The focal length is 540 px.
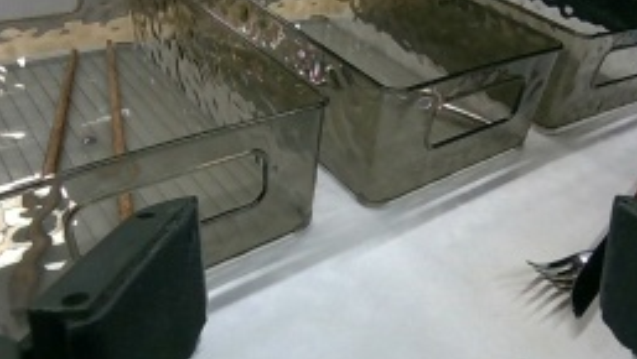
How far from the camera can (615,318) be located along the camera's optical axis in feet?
0.296

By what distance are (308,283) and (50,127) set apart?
0.197 meters

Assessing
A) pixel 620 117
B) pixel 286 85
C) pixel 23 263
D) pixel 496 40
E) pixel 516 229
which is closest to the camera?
pixel 23 263

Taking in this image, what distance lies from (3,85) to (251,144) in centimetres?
24.0

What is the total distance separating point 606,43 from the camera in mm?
363

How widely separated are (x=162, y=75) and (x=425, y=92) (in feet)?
0.709

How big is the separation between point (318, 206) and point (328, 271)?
5.0 cm

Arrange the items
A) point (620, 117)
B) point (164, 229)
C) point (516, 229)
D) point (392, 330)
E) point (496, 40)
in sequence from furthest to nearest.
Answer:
point (620, 117) → point (496, 40) → point (516, 229) → point (392, 330) → point (164, 229)

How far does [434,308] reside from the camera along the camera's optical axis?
0.251 metres

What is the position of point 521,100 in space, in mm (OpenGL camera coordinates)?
(131, 51, -337)

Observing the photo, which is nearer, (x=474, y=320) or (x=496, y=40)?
(x=474, y=320)

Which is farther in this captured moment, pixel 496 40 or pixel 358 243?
pixel 496 40

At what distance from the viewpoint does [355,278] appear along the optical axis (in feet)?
0.863

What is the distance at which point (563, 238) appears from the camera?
29.9 cm

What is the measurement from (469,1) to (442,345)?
261 mm

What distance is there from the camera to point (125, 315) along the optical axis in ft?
0.223

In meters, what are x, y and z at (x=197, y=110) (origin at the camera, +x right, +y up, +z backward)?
(-0.080, 0.046, -0.370)

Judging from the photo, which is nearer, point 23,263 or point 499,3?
point 23,263

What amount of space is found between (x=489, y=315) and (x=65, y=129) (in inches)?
10.62

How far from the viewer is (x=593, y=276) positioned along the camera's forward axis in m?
0.264

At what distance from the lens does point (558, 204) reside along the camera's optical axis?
32.4 centimetres

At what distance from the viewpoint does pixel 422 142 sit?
29.8 centimetres

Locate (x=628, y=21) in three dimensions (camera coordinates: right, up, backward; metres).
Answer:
(0.271, 0.139, -0.449)
